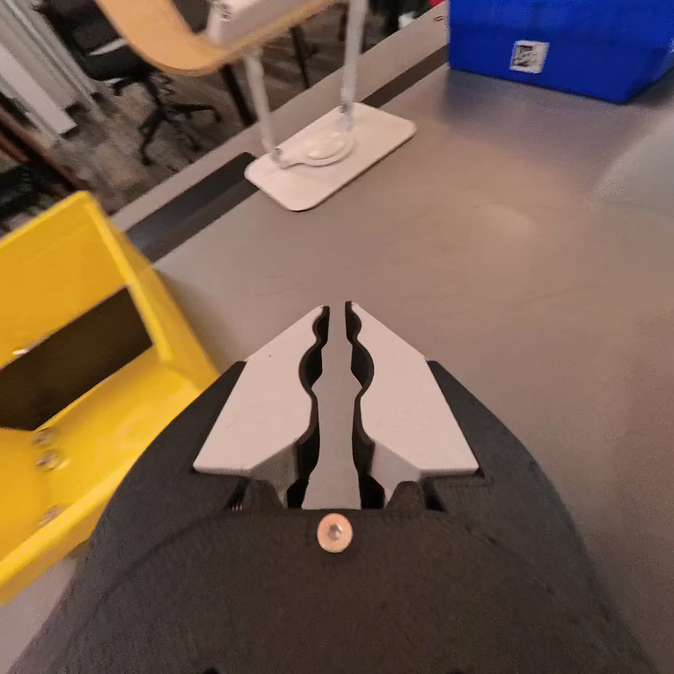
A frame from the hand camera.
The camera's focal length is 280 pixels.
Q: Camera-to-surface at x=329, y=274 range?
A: 12.4 inches
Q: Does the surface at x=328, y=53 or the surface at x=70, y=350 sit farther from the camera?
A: the surface at x=328, y=53
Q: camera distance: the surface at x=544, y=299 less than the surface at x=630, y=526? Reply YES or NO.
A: NO
